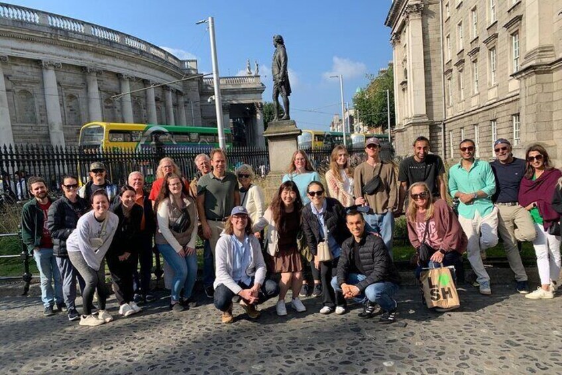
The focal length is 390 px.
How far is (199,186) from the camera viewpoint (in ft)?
18.0

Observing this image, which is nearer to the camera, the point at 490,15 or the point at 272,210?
the point at 272,210

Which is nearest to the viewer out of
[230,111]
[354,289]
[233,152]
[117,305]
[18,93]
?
[354,289]

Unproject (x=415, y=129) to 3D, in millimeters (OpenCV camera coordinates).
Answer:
(11935, -5161, 34719)

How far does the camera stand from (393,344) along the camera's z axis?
383cm

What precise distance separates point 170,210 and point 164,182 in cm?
40

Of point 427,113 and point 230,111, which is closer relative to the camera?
point 427,113

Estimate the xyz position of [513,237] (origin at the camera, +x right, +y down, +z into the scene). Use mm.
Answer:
(2987, 646, 5031)

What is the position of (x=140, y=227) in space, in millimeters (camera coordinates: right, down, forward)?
(-1894, 537, 5301)

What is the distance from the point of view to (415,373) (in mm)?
3277

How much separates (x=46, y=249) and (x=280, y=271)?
10.5 ft

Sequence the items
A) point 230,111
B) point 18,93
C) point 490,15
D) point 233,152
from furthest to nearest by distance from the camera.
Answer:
1. point 230,111
2. point 18,93
3. point 490,15
4. point 233,152

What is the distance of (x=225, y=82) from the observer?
169 ft

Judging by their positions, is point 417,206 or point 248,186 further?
point 248,186

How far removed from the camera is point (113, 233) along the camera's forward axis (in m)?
4.99

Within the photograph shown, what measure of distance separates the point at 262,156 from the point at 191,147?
12.4 meters

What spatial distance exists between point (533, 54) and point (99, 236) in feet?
58.5

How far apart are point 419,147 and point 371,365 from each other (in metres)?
2.98

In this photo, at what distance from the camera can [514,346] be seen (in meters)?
3.60

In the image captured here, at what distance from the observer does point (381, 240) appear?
4.47 meters

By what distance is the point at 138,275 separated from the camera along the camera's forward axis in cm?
561

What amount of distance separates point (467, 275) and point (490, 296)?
24.1 inches

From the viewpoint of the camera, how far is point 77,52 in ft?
112
